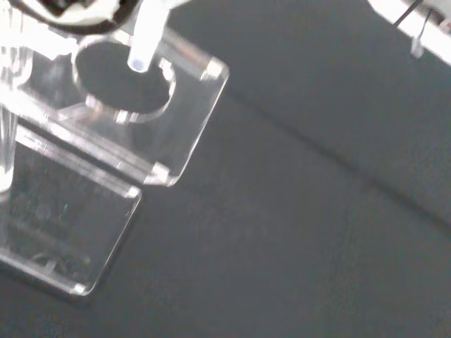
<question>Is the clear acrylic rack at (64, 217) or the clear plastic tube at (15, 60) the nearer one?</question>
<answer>The clear plastic tube.</answer>
